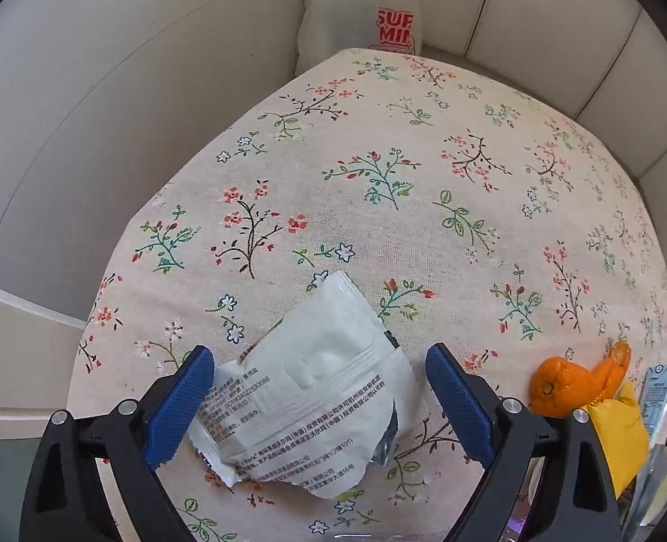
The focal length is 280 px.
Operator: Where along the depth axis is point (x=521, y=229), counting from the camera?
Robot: 15 cm
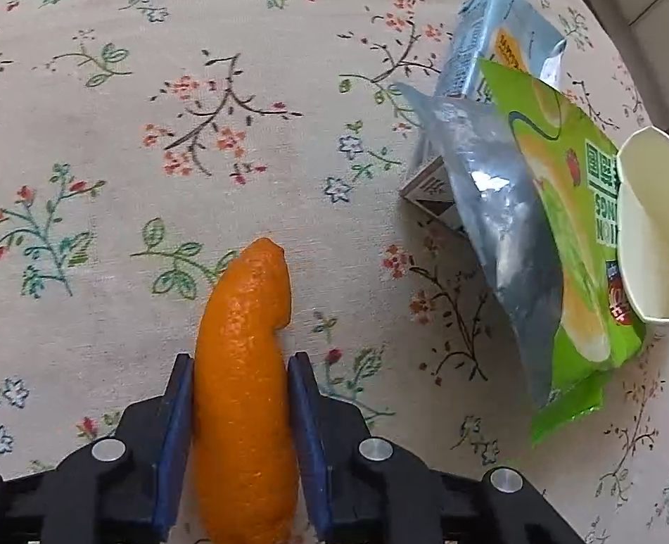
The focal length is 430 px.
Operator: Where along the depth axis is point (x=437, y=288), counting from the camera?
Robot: 16 cm
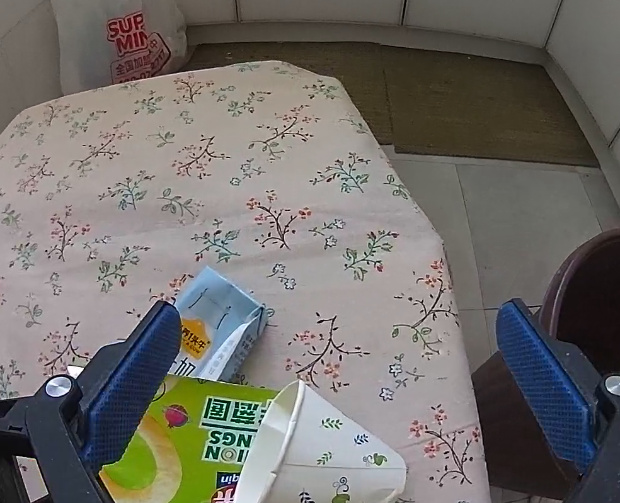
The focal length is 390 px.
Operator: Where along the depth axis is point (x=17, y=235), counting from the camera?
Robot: 31 cm
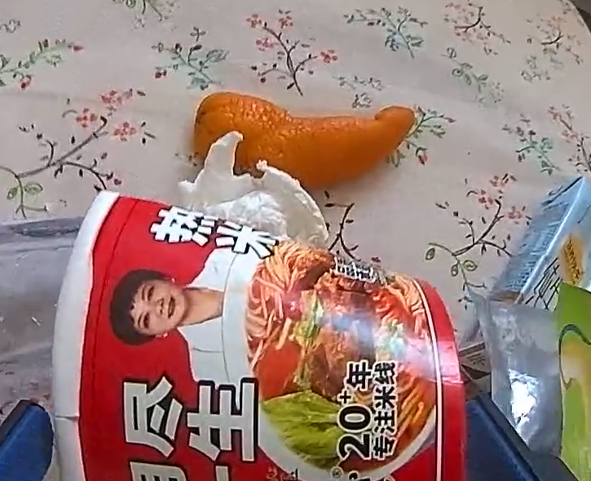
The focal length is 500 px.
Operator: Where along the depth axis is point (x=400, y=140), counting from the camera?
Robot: 24 cm
